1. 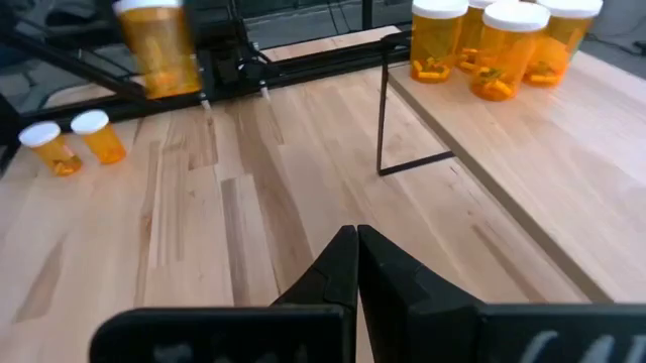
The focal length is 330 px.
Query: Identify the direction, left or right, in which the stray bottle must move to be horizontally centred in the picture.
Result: right
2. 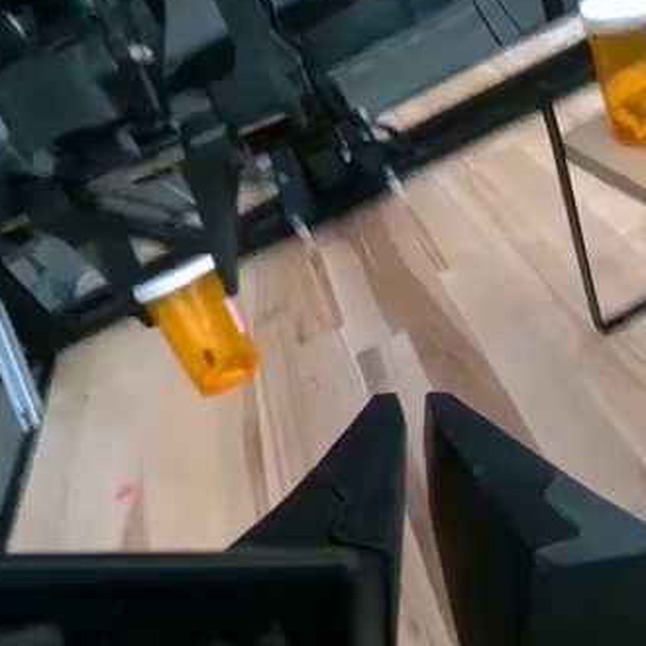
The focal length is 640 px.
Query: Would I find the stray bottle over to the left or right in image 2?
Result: left
